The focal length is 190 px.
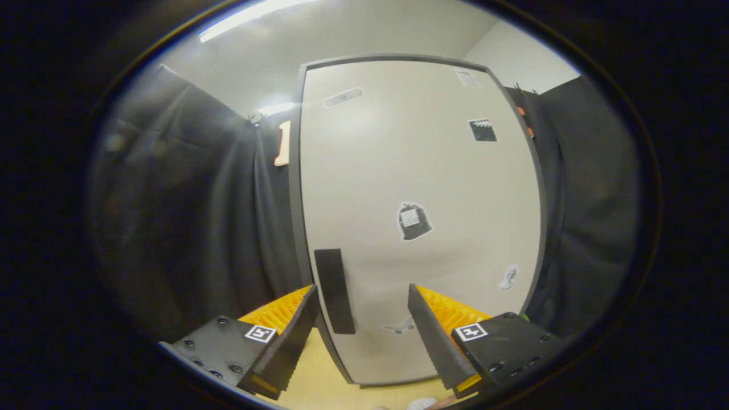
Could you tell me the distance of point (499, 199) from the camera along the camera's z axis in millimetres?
208

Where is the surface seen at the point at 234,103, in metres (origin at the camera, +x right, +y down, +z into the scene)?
(-1.545, -1.437, 1.328)

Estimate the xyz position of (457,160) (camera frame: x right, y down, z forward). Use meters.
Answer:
(0.113, -0.077, 0.212)

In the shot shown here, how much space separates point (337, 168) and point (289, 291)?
0.951 meters

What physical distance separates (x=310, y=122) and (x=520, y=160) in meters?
0.319

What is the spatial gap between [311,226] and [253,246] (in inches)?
32.54

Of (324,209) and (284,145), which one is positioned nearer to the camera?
(324,209)

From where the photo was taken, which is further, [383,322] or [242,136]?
[242,136]

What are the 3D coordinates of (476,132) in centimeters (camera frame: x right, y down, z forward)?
(15.1, -12.8, 20.8)

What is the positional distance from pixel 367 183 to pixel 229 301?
0.862 meters

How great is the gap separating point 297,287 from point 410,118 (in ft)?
3.281

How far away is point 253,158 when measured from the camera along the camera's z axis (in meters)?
0.898

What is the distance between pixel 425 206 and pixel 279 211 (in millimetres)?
872

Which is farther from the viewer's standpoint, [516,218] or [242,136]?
[242,136]

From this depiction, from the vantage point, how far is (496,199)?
209 millimetres

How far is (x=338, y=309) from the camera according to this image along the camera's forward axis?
0.666 feet

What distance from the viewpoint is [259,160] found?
0.917m

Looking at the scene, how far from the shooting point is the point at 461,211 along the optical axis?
0.213m

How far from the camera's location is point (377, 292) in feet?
0.727

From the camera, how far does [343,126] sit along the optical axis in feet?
0.725

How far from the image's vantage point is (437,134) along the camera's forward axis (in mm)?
213
